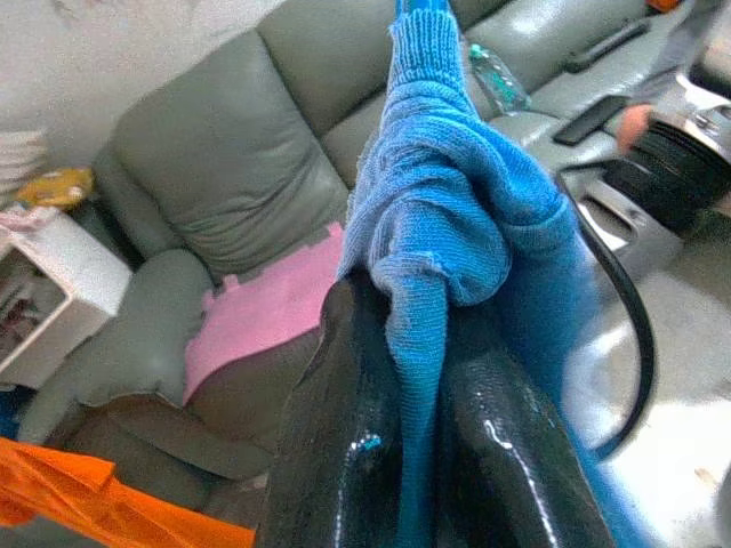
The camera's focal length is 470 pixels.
the spot at pixel (363, 359) distance from lens (mm): 65
the spot at pixel (110, 500) z distance from camera (mm): 824
real distance the spot at pixel (473, 131) to the spot at pixel (38, 483) (mm): 1001
greater camera distance (the spot at pixel (507, 163), the spot at pixel (38, 483)): spot at pixel (38, 483)
the spot at pixel (508, 195) depth (mm): 77
camera-to-spot at pixel (473, 131) distance (mm): 80
depth to the spot at pixel (450, 121) (mm): 81
the spot at pixel (110, 500) ↔ the spot at pixel (450, 121) distance (mm): 984
